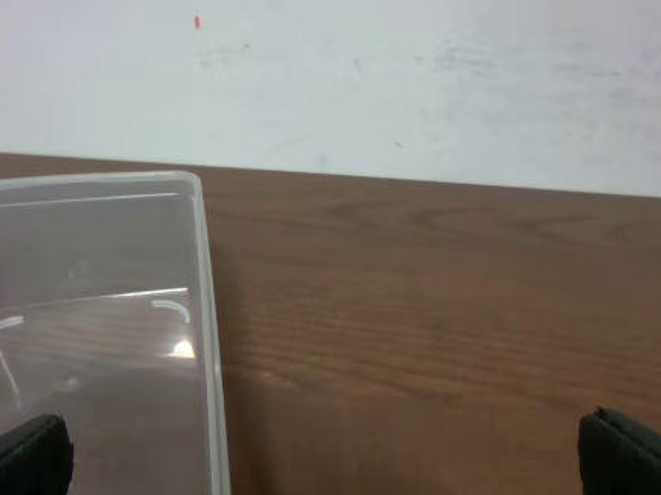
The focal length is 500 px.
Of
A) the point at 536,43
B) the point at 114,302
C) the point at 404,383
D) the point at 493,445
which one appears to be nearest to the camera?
the point at 493,445

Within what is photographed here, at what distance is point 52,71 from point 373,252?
1.413 ft

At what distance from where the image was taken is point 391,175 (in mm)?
607

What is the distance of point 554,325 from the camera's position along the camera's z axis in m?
0.380

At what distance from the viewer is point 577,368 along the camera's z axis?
0.341 m

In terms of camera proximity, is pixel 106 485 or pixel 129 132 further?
pixel 129 132

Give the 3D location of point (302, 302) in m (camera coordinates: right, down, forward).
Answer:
(-0.022, 0.044, 0.397)

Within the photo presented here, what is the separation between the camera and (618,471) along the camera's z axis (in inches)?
3.21

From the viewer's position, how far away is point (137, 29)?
0.547m

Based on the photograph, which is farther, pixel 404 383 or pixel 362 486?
pixel 404 383

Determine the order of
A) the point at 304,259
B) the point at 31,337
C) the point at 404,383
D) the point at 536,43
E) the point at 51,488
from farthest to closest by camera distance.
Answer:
the point at 536,43
the point at 304,259
the point at 31,337
the point at 404,383
the point at 51,488

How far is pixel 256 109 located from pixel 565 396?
436 millimetres

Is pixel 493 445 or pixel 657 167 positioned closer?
pixel 493 445

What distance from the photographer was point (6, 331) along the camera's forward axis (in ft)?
1.178

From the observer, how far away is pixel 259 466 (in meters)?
0.271

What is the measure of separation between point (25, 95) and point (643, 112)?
0.711 m

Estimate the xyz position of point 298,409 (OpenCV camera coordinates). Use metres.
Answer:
(-0.020, 0.100, 0.305)

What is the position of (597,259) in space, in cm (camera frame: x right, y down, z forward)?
(25.4, 1.2, 46.5)

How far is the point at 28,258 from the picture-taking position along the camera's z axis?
36.9cm

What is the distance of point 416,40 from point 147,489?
0.469 meters

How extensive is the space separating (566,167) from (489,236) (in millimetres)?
168

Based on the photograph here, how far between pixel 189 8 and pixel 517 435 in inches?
19.92

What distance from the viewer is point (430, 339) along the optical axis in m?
0.364
